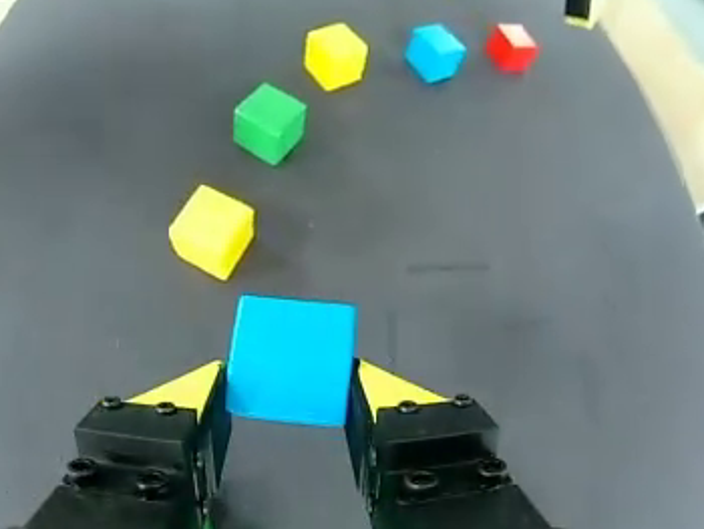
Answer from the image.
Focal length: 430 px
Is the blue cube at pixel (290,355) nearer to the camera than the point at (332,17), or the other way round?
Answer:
the blue cube at pixel (290,355)
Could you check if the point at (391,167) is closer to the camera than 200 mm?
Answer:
no
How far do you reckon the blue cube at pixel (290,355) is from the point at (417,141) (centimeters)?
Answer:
20.7 cm
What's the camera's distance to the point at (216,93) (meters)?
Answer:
0.254 m
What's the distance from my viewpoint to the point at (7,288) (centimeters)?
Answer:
17.8 cm
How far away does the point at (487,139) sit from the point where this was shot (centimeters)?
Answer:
28.8 cm
